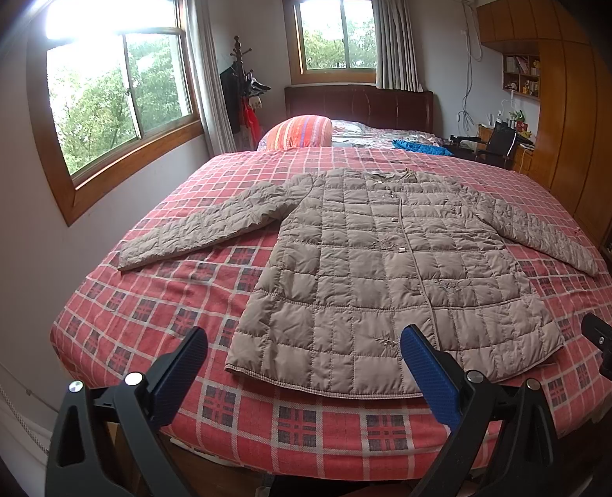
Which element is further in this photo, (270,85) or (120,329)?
(270,85)

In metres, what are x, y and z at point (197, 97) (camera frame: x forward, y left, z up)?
(1.536, 0.879, 1.249)

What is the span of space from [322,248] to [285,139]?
1.350 meters

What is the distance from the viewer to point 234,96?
1902mm

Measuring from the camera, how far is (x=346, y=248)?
0.378 metres

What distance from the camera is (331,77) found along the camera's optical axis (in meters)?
2.205

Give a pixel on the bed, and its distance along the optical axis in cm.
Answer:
(311, 435), 18.5 cm

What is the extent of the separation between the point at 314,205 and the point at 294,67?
263.4cm

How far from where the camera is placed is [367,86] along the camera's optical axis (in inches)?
83.99

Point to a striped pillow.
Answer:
(300, 130)

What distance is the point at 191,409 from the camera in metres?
0.203

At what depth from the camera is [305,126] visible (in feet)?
5.060

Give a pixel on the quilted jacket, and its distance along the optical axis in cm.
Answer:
(382, 266), 34.2 cm

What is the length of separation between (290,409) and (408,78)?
289.8 centimetres

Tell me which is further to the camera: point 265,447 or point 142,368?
point 142,368

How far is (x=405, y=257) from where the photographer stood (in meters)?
0.350

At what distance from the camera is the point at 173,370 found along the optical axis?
72mm

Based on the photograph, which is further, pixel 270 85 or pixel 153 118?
pixel 270 85

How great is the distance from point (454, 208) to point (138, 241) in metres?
0.719

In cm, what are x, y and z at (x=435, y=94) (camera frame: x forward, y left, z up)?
(204.2, -148.8, 178.5)
